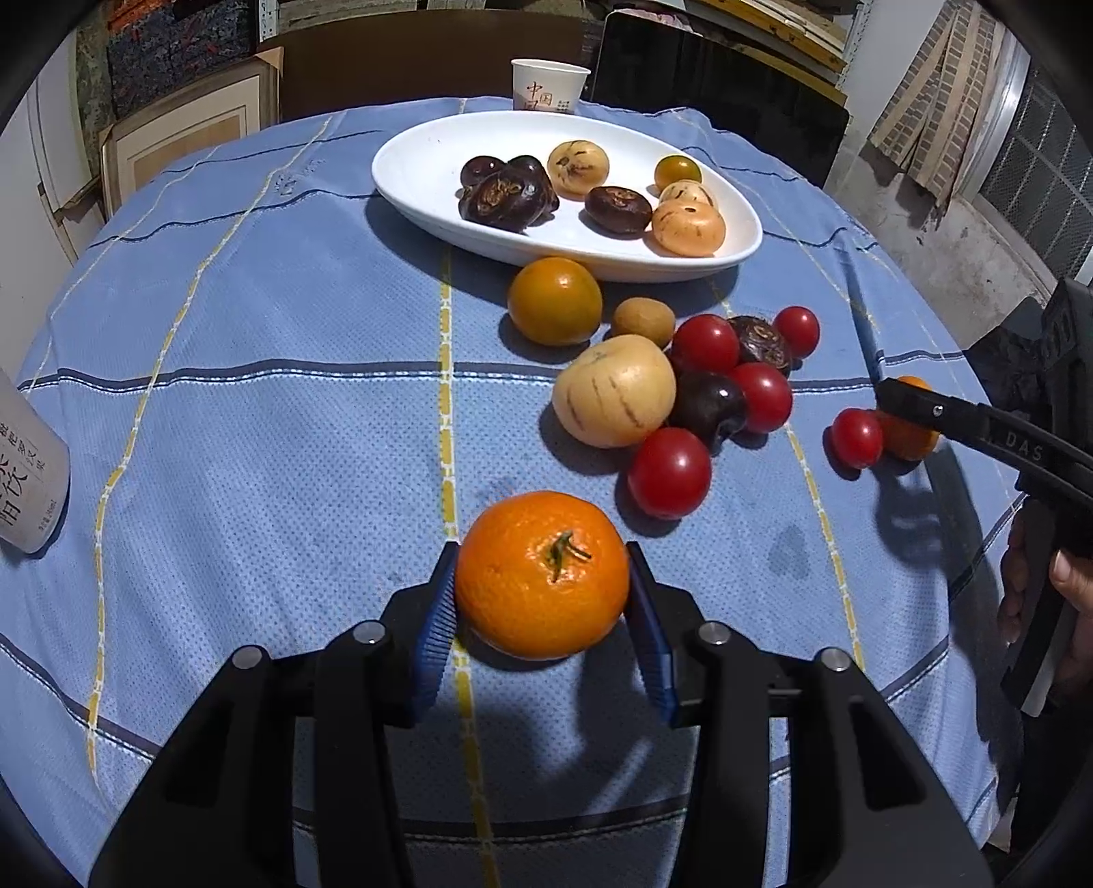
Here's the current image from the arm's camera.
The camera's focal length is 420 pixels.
In a y-up frame laid over the photo, is the y component of the offset vector from the red tomato at (856, 437) toward the mandarin at (533, 594) negative or positive?
negative
In the camera image, which way does the gripper travel when it goes straight from the pale striped melon over to the red tomato at (856, 437): right or left?
right
If image x increased to the left instead, would the x of the pale striped melon minus the x of the red tomato at (856, 437) be negative or positive?
positive
